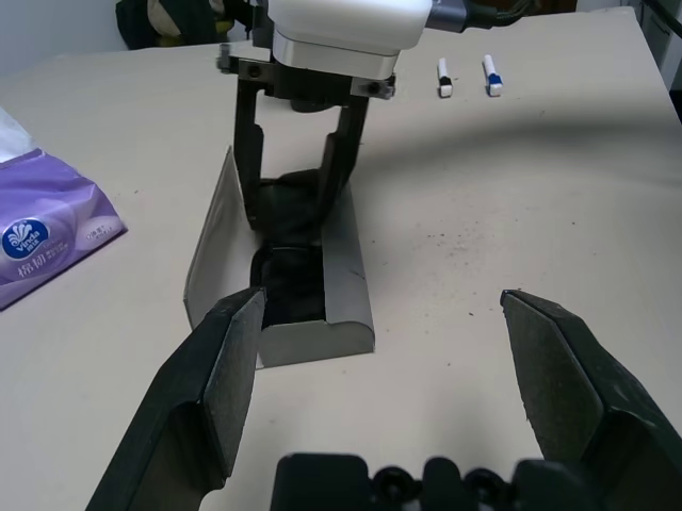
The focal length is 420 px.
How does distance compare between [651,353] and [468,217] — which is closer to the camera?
[651,353]

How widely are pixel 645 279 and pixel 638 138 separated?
0.156 m

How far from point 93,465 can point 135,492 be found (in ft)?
0.514

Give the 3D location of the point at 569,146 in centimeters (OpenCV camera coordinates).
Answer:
(17.2, -8.6, 31.7)

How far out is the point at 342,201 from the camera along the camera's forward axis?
10.52 inches

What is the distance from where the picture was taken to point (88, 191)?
0.962 feet

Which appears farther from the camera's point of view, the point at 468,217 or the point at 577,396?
the point at 468,217

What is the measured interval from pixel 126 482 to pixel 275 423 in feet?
0.424

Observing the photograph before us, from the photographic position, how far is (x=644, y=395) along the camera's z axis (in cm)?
7.3

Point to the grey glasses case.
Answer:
[338, 289]

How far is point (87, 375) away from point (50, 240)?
11.3cm

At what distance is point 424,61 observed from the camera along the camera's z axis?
529 mm

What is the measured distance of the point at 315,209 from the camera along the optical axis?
25.0cm

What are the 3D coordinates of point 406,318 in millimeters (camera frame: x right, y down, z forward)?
(32, 31, 216)

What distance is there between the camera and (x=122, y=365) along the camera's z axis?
0.734 ft

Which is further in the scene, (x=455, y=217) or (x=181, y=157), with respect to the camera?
(x=181, y=157)

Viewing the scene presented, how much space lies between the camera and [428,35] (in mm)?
612

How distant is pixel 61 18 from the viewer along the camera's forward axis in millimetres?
1423
